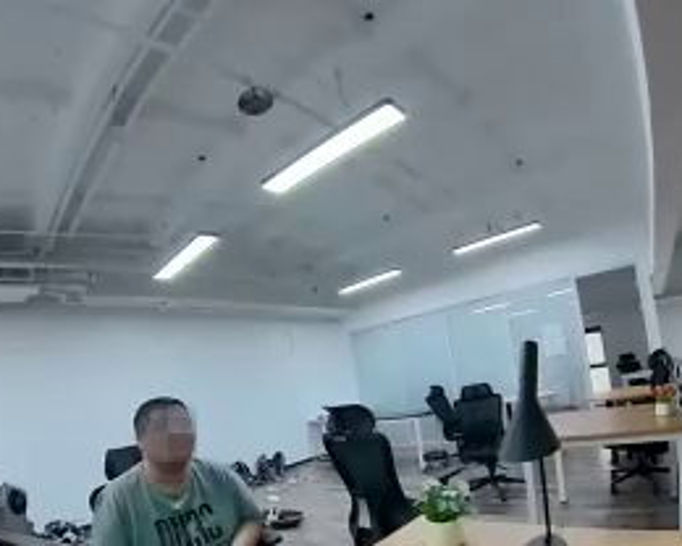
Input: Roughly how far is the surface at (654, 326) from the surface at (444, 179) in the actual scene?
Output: around 11.0 feet
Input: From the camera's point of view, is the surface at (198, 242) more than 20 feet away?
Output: no
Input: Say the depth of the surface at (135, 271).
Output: around 16.1 feet
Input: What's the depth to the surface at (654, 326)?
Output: around 13.9 feet
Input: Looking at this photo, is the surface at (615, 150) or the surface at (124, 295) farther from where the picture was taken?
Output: the surface at (124, 295)
